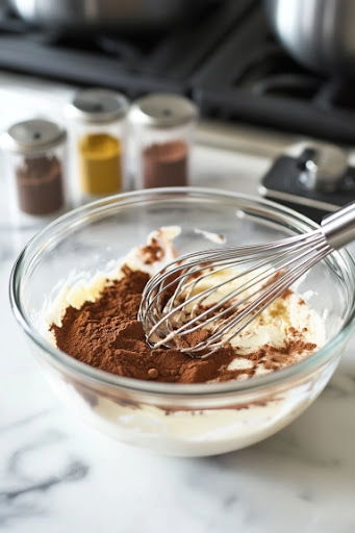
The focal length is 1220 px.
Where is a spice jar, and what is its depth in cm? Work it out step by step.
Location: (98, 142)
Endpoints: (98, 89), (98, 196)
Apparent size = 196 − 89 = 107 px
Physical size ≈ 8.5 cm
Distance from the camera = focal length × physical size ÷ apparent size = 1220 × 8.5 ÷ 107 = 96.9 cm
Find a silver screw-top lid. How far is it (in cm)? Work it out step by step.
Location: (162, 110)
Endpoints: (129, 112), (197, 110)
Apparent size = √((197 − 129)² + (112 − 110)²) = 68 px
Physical size ≈ 5.3 cm
Distance from the camera = focal length × physical size ÷ apparent size = 1220 × 5.3 ÷ 68 = 95.1 cm
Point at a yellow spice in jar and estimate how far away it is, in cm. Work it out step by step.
Location: (100, 163)
Endpoints: (97, 133), (102, 194)
Apparent size = √((102 − 97)² + (194 − 133)²) = 61 px
Physical size ≈ 4.8 cm
Distance from the camera = focal length × physical size ÷ apparent size = 1220 × 4.8 ÷ 61 = 96.0 cm
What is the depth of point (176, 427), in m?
0.715
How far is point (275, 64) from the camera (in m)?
1.098
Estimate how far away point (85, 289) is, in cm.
83.7
